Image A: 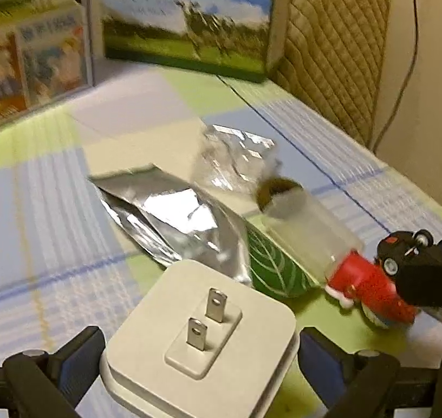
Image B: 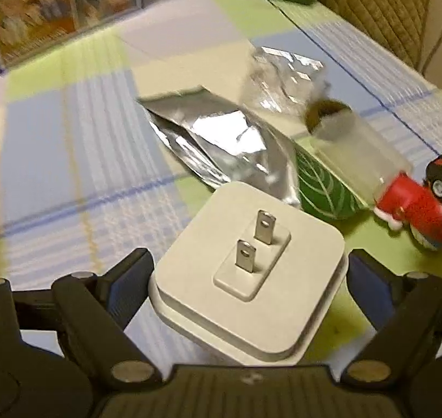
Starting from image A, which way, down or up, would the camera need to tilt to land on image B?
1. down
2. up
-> 1. down
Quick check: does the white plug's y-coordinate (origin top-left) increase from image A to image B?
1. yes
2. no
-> 2. no
